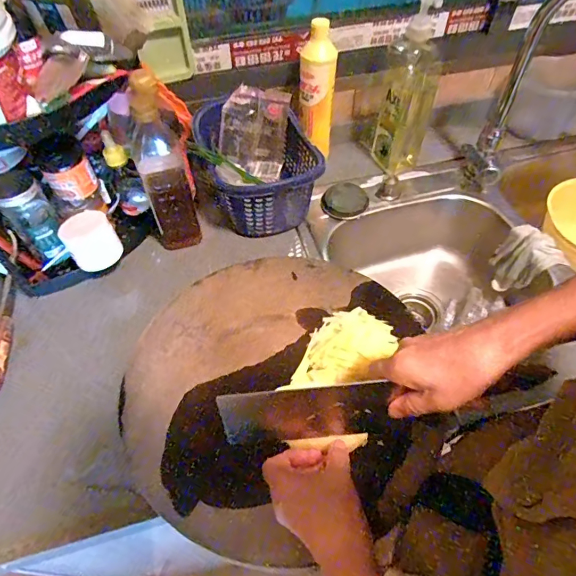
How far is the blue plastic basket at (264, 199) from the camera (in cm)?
71.8
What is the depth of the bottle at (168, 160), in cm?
62.1
